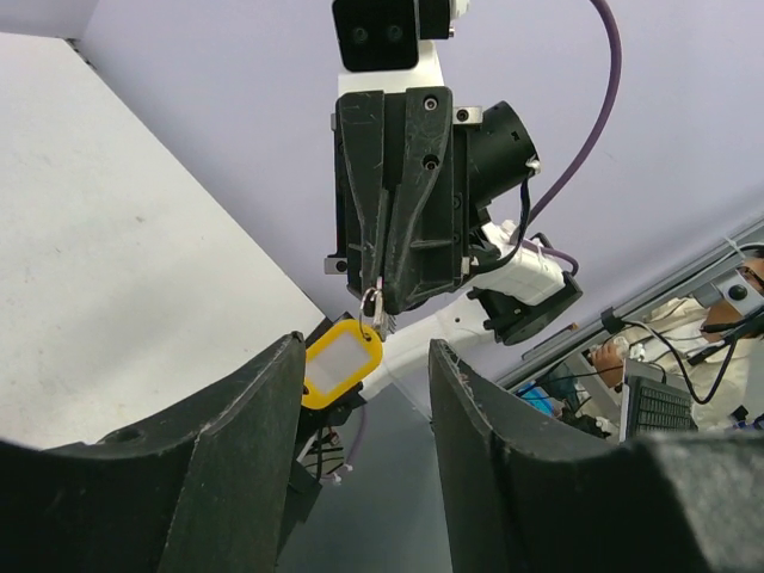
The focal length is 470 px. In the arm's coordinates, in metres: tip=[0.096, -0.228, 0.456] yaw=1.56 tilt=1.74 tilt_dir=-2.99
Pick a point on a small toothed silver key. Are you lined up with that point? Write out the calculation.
Small toothed silver key: pixel (381, 309)
Going straight down, the gripper lands: below the image
Gap right in the image: about 0.008 m
Gap up in the image: about 0.024 m
Image right, in the arm's axes = (cos(yaw), sin(yaw)) = (cos(1.56), sin(1.56)) = (0.011, 1.000)
Image up, in the arm's axes = (-sin(yaw), cos(yaw)) = (-1.000, 0.011)
Move = gap right * image right + gap up * image up = 0.008 * (0.011, 1.000) + 0.024 * (-1.000, 0.011) = (-0.024, 0.008) m
Target = tip + move = (0.096, -0.228) + (-0.024, 0.008) = (0.072, -0.220) m
Distance to move = sqrt((-0.024)^2 + 0.008^2) = 0.025 m
Lined up (within 0.02 m)? 0.025 >= 0.02, so no
